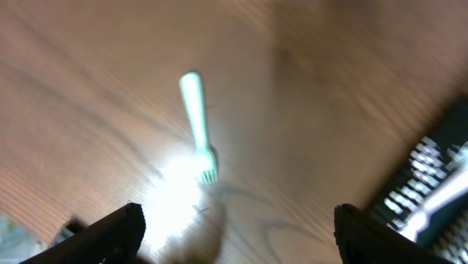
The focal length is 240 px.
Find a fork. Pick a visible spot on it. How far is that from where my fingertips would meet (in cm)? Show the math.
Where the fingertips would meet: pixel (233, 216), depth ≈ 9.5 cm
Fork: pixel (191, 80), depth ≈ 33.0 cm
Ahead = object depth - fingertip depth = 33.0 - 9.5 = 23.5 cm
Right of the fingertips ≈ -6.1 cm
Down from the fingertips ≈ -10.6 cm
Straight-line distance = √(ahead² + right² + down²) = √(23.5² + (-6.1)² + (-10.6)²) = 26.5 cm
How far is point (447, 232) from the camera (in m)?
0.336
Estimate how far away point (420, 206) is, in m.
0.337
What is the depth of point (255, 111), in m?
0.337
